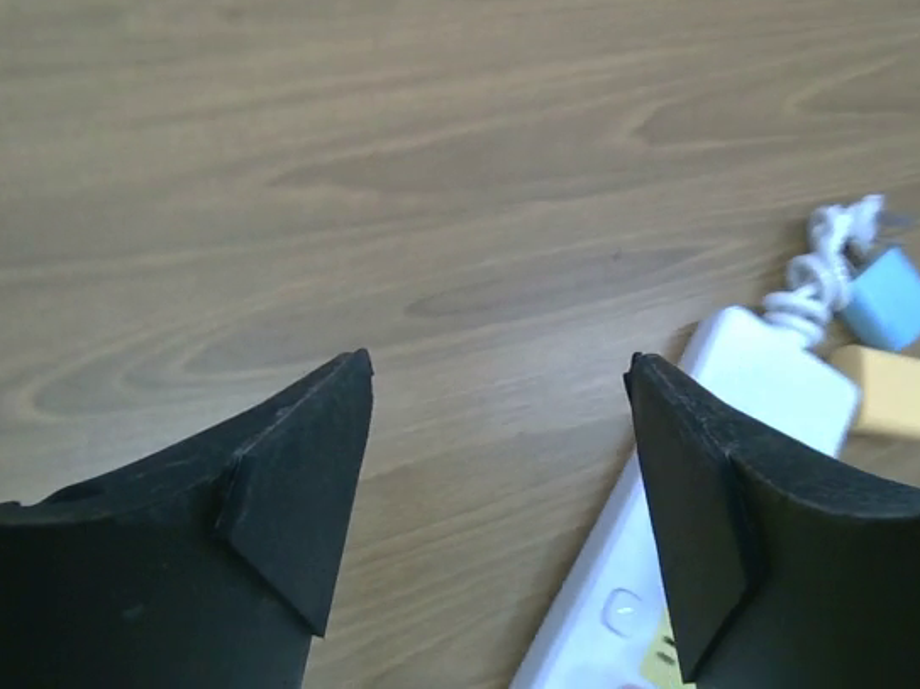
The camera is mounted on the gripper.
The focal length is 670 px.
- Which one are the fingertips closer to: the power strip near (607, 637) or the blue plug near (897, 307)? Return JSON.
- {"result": "power strip"}
